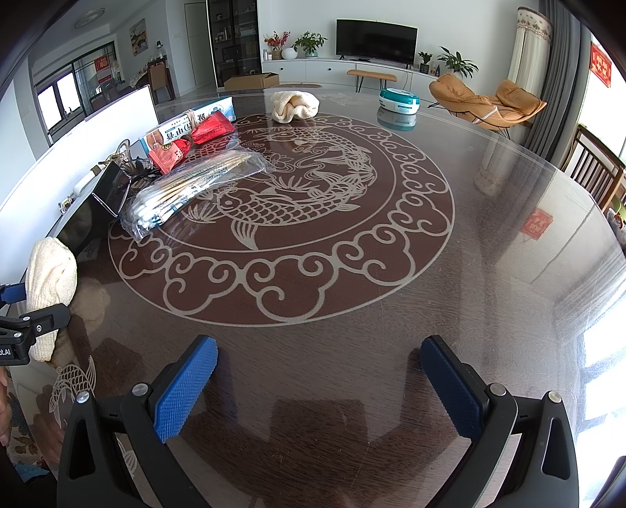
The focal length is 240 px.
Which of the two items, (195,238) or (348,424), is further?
(195,238)

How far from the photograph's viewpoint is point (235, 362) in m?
0.11

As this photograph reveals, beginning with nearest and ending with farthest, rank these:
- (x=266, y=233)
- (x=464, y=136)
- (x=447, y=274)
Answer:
1. (x=447, y=274)
2. (x=266, y=233)
3. (x=464, y=136)

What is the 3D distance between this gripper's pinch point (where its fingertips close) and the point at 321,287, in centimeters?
2.7

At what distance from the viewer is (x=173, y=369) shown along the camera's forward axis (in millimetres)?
76

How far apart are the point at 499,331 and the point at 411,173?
16.5 cm

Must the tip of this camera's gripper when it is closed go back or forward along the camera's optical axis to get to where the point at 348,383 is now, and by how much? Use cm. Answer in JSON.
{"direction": "back", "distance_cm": 2.4}

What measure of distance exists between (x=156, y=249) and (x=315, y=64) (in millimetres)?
2948

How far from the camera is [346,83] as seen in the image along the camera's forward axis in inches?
81.65

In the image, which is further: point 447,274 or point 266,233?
point 266,233

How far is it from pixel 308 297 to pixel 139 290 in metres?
0.12

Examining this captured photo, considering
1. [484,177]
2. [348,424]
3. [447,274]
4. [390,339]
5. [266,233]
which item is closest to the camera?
[348,424]

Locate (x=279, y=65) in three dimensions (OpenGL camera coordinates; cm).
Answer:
(-45.7, 245.6, -211.9)

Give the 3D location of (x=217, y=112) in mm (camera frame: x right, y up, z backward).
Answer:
(-140, 219, -265)

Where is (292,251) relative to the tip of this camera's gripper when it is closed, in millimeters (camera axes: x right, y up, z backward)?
(-17, 47, -23)

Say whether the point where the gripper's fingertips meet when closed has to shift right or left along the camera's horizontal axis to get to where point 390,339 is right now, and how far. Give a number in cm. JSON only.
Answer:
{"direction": "right", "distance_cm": 3.7}

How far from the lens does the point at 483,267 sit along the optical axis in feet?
0.47

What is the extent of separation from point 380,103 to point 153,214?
15.48 inches

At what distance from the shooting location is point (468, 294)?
132 millimetres

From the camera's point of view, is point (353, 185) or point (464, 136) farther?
point (464, 136)

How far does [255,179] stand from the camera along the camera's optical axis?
0.666 ft

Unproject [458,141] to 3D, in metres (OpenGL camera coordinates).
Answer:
(0.214, 0.192, -0.281)

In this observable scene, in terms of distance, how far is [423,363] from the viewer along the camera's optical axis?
105 mm

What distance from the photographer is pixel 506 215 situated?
0.18m

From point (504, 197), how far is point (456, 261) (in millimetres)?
144

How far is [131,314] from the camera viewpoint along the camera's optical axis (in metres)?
0.12

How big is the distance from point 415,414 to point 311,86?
2883mm
